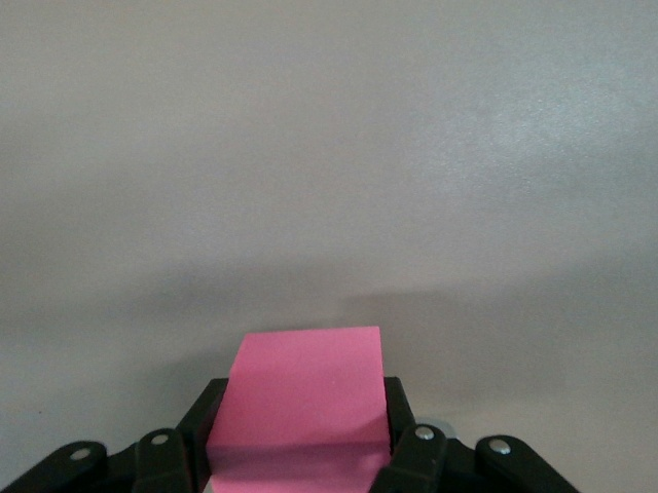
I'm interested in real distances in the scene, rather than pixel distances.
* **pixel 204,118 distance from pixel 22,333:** 19.6 centimeters
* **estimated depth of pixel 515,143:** 22.4 centimeters
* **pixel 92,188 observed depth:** 25.6 centimeters
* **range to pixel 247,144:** 24.2 centimeters
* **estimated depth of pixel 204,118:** 24.3 centimeters
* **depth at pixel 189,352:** 25.9 centimeters
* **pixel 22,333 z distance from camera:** 27.2 centimeters
